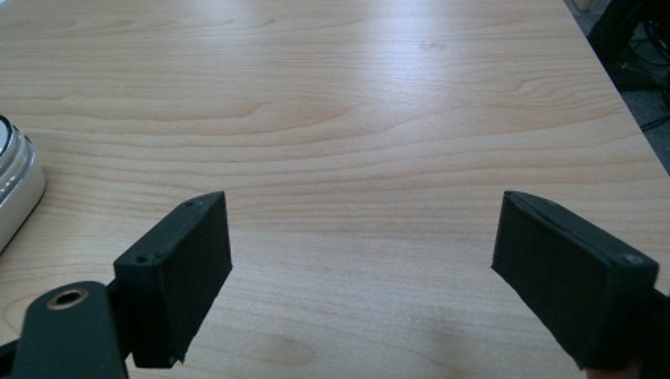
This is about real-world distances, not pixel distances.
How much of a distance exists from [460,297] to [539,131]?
103 mm

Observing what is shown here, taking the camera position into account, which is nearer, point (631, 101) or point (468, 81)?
point (468, 81)

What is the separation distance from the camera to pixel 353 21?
0.25m

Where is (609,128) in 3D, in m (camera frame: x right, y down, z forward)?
(0.141, -0.031, 0.174)

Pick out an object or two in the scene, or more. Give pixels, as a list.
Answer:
- tray (11, 190)

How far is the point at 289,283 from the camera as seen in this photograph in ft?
0.45

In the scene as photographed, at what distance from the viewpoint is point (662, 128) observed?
1.03 metres

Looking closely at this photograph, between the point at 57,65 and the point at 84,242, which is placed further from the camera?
the point at 57,65

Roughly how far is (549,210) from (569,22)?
0.22 metres

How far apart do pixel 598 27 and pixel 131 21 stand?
4.708 feet

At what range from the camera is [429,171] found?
0.541 ft

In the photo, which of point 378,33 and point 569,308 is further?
point 378,33

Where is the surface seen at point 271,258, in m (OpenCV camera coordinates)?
(-0.026, 0.029, 0.143)

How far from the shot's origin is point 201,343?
124mm

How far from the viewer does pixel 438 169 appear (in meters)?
0.17

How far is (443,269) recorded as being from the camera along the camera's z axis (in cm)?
13.6

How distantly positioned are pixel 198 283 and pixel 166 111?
0.16 m

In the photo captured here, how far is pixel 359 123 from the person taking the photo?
0.615 feet
